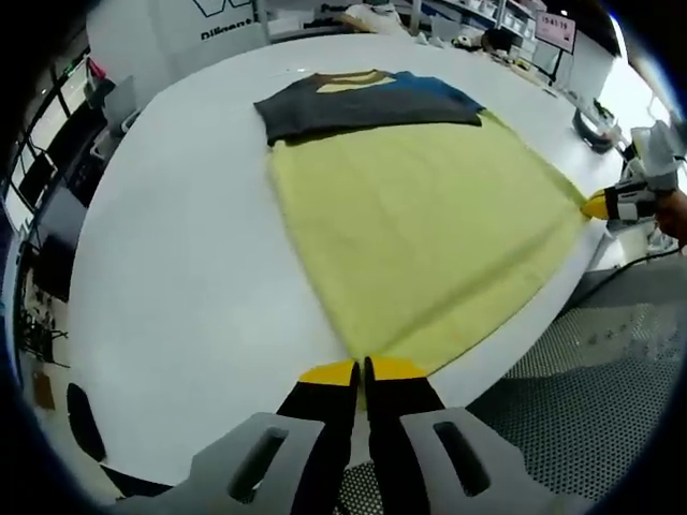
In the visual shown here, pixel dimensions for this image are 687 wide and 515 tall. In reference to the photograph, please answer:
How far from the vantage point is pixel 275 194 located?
186 millimetres

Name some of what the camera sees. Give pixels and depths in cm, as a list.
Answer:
- white desk [194,279]: 15.2 cm
- yellow garment [420,225]: 16.7 cm

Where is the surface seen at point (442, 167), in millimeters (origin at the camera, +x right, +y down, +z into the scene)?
(94, -89, 201)

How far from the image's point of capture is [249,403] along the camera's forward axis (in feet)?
0.38

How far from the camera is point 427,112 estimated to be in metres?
0.25

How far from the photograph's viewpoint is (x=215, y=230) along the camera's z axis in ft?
0.56

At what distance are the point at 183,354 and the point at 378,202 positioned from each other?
0.20m

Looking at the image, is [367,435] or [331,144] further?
[331,144]

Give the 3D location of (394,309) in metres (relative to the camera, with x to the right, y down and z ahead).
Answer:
(0.029, 0.033, 0.138)

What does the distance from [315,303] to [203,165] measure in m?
0.21

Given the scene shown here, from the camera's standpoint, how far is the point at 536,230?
17.0 centimetres

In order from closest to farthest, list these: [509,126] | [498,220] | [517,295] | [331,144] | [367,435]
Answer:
[367,435] < [517,295] < [498,220] < [331,144] < [509,126]

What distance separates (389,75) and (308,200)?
34.5 centimetres

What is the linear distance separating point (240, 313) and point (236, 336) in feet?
0.05

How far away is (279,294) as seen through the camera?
0.486 ft

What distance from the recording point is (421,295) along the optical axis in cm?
14.1

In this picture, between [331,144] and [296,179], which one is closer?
[296,179]

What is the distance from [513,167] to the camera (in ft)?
0.70
